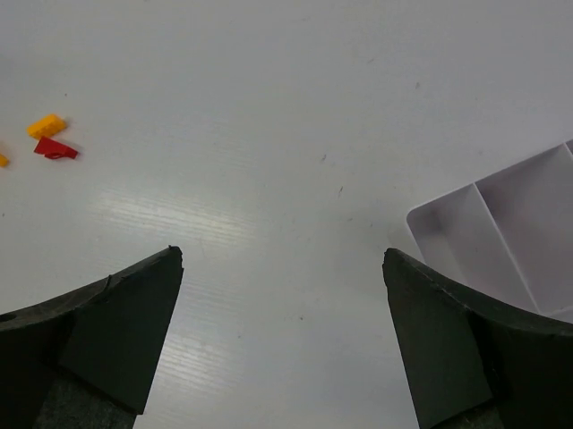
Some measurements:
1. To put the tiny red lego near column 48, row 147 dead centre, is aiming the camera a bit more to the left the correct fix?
yes
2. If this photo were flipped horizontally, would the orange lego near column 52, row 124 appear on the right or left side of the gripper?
right
